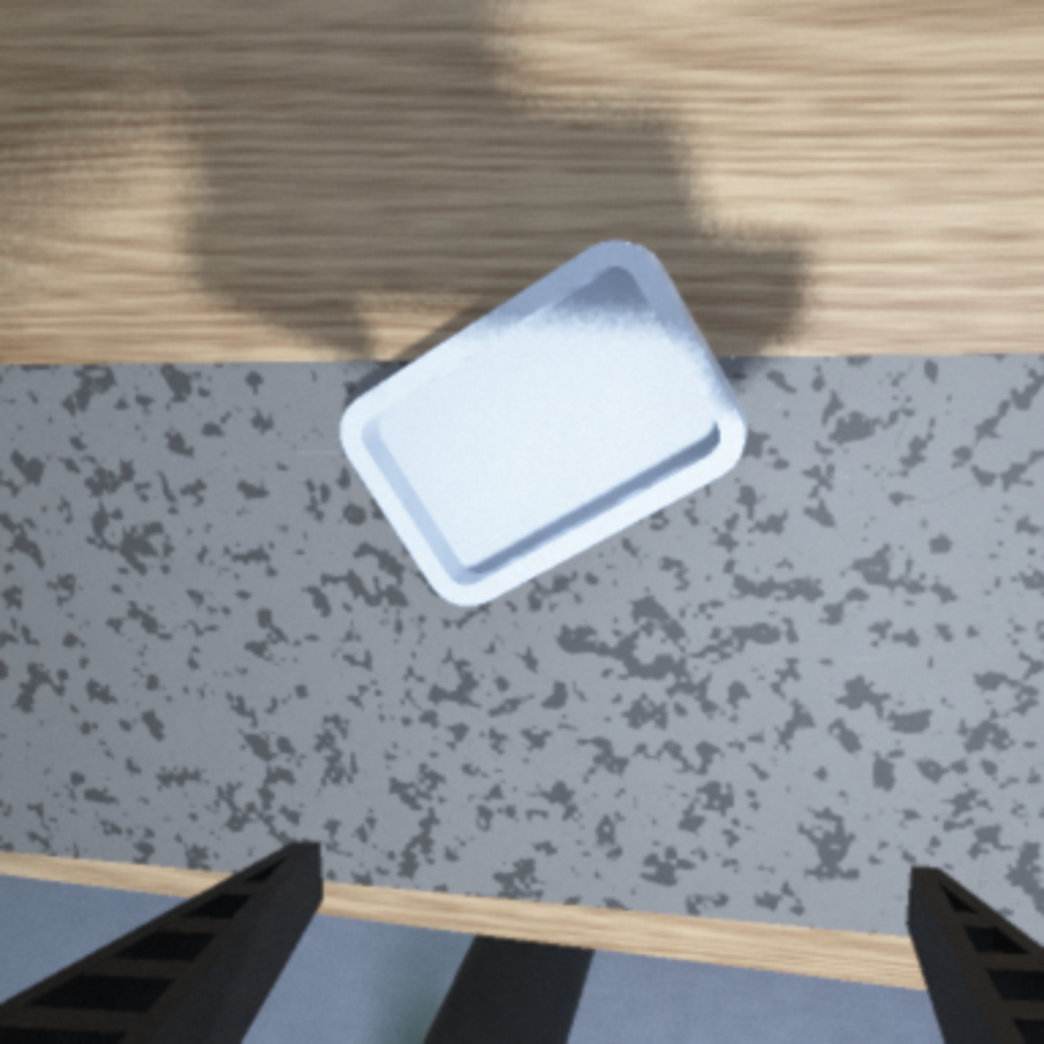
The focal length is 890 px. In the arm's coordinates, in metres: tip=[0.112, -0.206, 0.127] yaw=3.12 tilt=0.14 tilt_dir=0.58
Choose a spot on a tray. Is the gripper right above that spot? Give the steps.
Tray: at (547, 425)
Where the gripper would land: (722, 523)
Offset right in the picture ~ -0.065 m
Offset up in the picture ~ 0.034 m
Picture right, in the arm's axes = (cos(yaw), sin(yaw)) = (cos(3.12), sin(3.12)) = (-1.000, 0.022)
Picture up, in the arm's axes = (-sin(yaw), cos(yaw)) = (-0.022, -1.000)
Move = offset right * picture right + offset up * picture up = -0.065 * (-1.000, 0.022) + 0.034 * (-0.022, -1.000) = (0.064, -0.035) m
Target = tip + move = (0.112, -0.206) + (0.064, -0.035) = (0.176, -0.241) m
Distance to move = sqrt(0.064**2 + (-0.035)**2) = 0.073 m
Lined up (within 0.02 m)? 0.073 >= 0.02, so no
